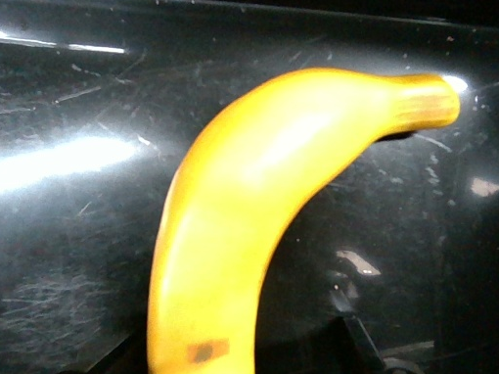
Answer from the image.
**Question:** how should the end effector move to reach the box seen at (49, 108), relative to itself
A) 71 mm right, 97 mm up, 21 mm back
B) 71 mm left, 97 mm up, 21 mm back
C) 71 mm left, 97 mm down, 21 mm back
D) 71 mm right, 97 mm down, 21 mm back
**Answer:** B

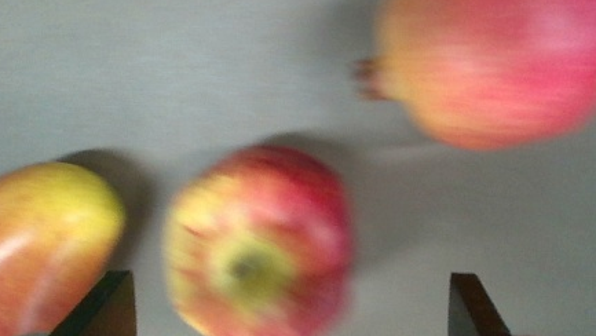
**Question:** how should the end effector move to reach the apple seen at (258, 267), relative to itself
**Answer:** 11 mm left, 7 mm up, 9 mm forward

